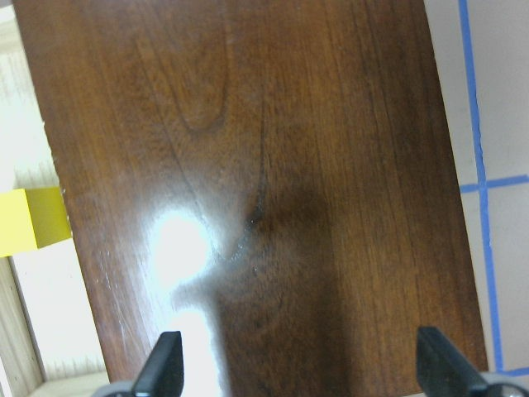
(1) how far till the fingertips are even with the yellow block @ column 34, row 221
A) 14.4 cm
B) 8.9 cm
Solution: A) 14.4 cm
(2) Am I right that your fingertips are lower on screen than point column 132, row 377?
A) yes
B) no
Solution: B) no
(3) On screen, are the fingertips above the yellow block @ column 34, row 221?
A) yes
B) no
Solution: B) no
